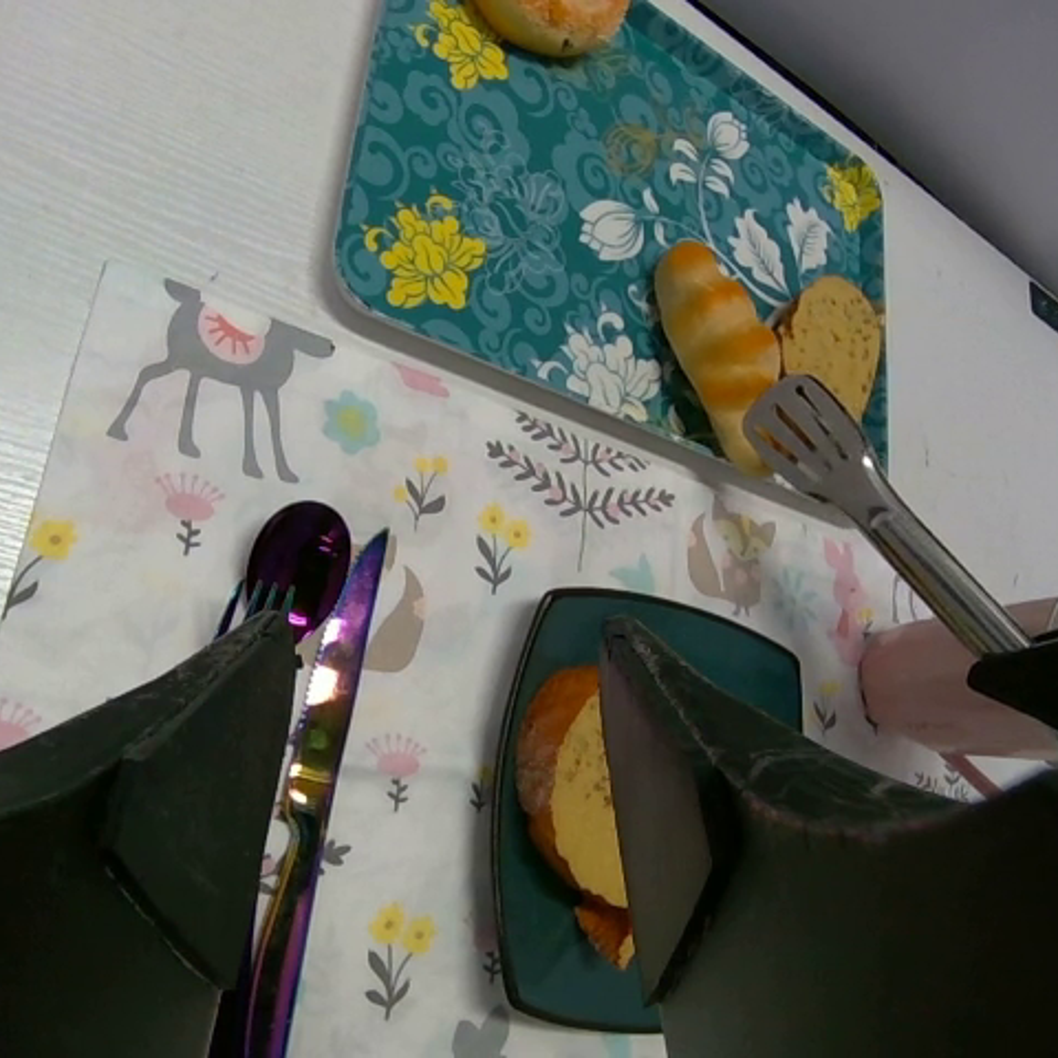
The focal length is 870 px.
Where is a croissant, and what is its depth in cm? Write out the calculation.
Position in the image: (724, 347)
Edge pixels: (688, 376), (772, 333)
Size in the image = sqrt((772 - 688)**2 + (376 - 333)**2) = 94 px
True size ~ 5.1 cm
Distance = focal length * true size / size in the image = 870 * 5.1 / 94 = 47.2 cm
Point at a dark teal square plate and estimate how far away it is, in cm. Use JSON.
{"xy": [563, 981], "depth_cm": 34.4}
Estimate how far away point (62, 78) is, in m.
0.327
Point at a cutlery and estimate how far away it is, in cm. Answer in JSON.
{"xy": [311, 772], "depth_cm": 32.5}
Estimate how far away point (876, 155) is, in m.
0.643
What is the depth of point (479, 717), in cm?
37.0
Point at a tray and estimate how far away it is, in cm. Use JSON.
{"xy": [523, 186], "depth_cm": 43.7}
